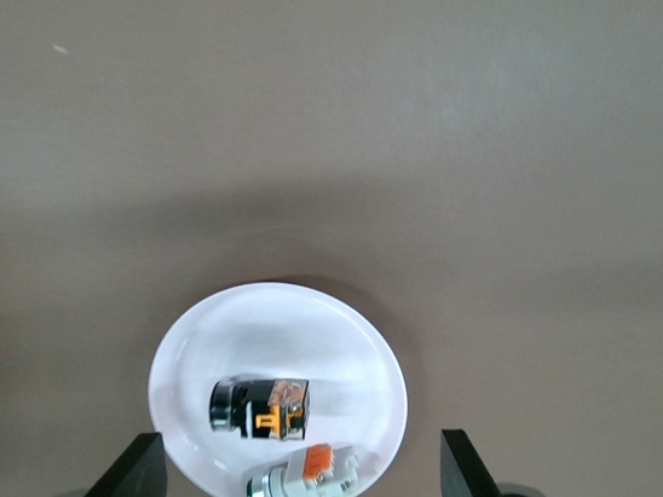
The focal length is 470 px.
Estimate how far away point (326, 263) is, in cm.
32.2
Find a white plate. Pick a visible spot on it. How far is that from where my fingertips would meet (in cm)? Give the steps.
Where the fingertips would meet: at (301, 439), depth ~ 16.4 cm
White plate: at (266, 330), depth ~ 33.2 cm
Forward = object depth - fingertip depth = 33.2 - 16.4 = 16.8 cm
Right of the fingertips ~ -3.6 cm
Down from the fingertips ~ -1.6 cm
Straight-line distance = sqrt(forward**2 + right**2 + down**2) = sqrt(16.8**2 + (-3.6)**2 + (-1.6)**2) = 17.3 cm
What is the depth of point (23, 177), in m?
0.321
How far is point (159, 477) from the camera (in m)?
0.146
